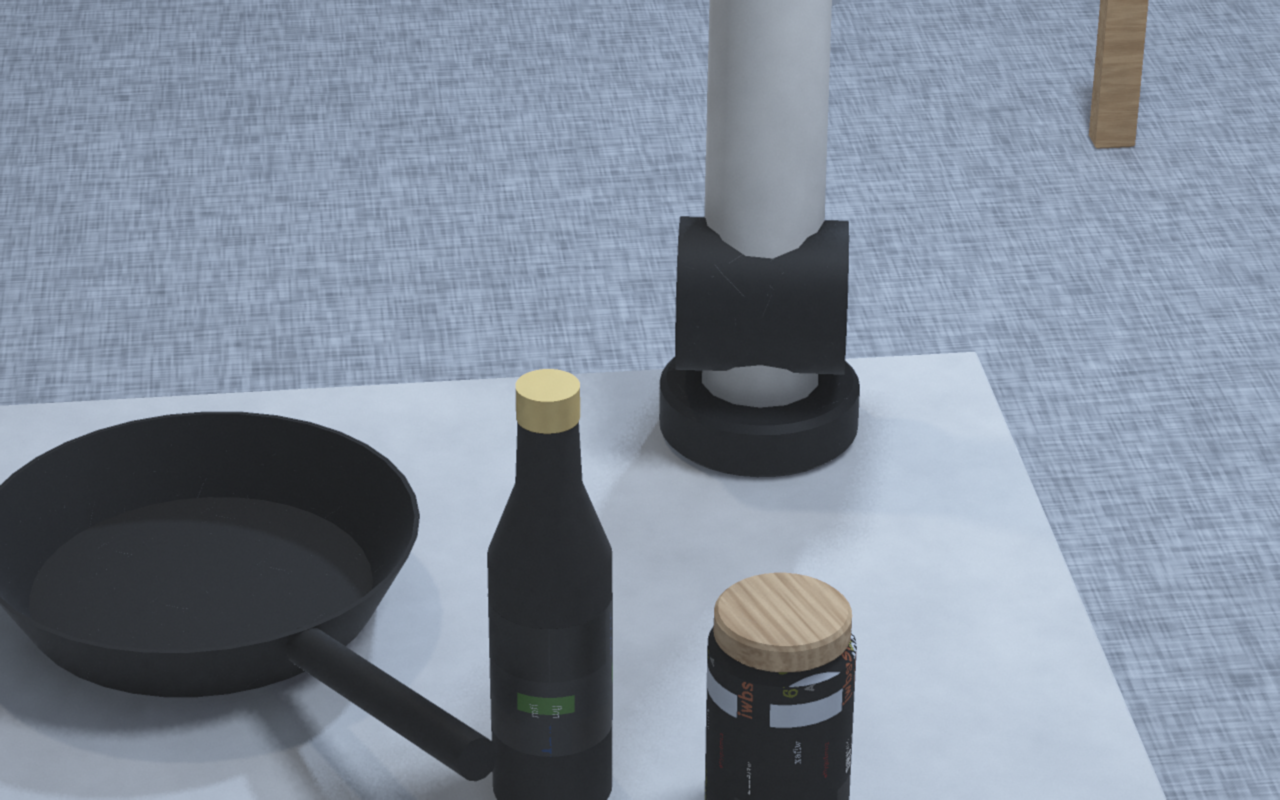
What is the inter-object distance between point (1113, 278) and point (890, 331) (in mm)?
300

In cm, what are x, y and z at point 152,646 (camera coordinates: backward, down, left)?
(-166.3, 13.1, 25.8)

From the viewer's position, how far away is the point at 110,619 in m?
1.684

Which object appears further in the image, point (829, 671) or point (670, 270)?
point (670, 270)

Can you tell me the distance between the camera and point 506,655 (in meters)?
1.501

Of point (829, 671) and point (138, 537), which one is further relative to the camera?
point (138, 537)

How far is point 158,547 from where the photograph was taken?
174.5 centimetres

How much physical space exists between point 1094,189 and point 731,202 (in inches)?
85.39

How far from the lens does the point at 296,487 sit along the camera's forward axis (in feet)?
5.846

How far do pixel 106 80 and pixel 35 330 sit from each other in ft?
2.221

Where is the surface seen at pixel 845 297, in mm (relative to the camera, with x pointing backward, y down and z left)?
(-1774, -58, -116)

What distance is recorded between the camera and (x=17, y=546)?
1.715m

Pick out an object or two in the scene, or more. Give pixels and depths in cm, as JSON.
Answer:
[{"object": "pan", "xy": [219, 563], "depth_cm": 173.2}, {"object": "jar", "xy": [780, 691], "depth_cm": 146.9}]

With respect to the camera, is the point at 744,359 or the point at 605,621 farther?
the point at 744,359

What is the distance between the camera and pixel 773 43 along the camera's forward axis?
69.01 inches

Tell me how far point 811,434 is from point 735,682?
0.355 m

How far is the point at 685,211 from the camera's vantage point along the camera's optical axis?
3827 mm

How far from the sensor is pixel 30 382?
3.463 meters
